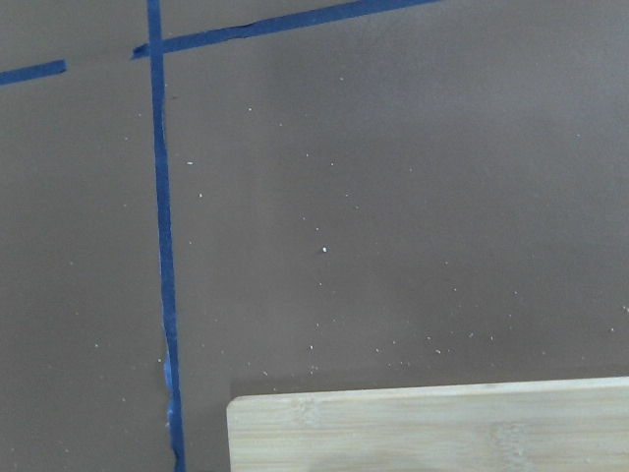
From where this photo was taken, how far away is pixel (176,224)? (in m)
0.310 m
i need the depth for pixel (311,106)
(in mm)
296 mm
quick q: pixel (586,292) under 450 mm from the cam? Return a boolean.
True
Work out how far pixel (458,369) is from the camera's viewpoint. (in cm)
27.0 cm
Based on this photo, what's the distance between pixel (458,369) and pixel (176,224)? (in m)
0.204 m
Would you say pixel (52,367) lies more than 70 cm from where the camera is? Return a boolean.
False
